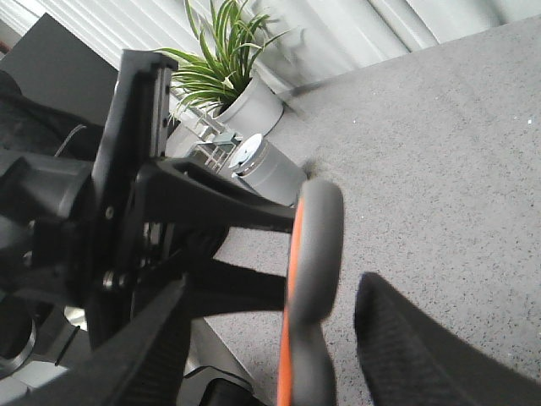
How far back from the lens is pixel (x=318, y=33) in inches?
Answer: 36.5 inches
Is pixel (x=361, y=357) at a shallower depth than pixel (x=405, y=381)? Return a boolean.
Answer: False
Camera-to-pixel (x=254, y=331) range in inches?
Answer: 24.5 inches
